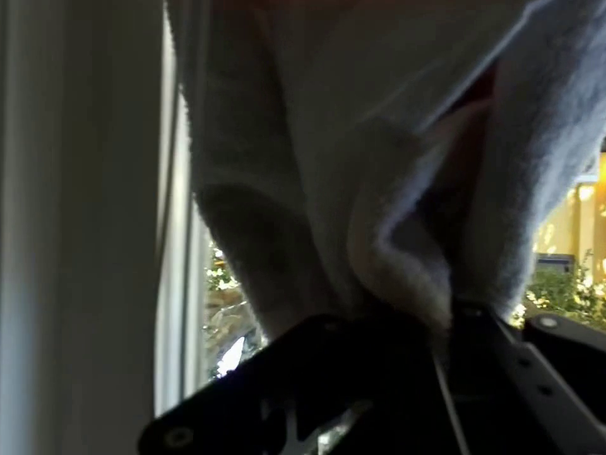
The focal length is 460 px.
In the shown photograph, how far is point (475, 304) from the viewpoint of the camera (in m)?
0.129

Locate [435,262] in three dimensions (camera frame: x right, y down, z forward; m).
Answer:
(0.038, 0.010, 0.129)

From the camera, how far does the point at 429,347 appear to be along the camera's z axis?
104 millimetres

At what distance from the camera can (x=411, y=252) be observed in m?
0.126

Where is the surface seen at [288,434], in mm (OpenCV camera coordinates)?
(-3, 46, 103)

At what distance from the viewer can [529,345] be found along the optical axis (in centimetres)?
10.1

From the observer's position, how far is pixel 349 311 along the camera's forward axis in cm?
14.1

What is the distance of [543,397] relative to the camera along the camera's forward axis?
8.4cm

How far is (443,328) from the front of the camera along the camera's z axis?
12.1 centimetres

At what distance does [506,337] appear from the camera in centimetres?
10.9

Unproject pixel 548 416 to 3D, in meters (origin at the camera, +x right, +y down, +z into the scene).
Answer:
(0.043, 0.033, 0.078)

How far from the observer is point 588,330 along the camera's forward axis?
0.114 metres
